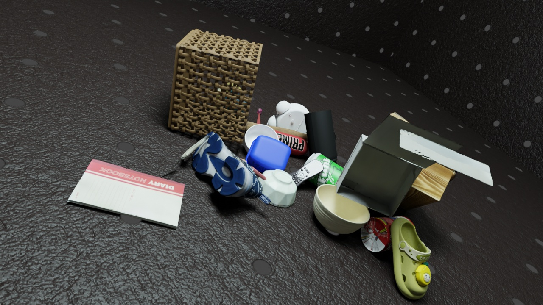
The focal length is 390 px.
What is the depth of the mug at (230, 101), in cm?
132.4
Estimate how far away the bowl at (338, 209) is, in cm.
100.5
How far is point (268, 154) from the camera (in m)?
1.069
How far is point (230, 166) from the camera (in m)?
0.931
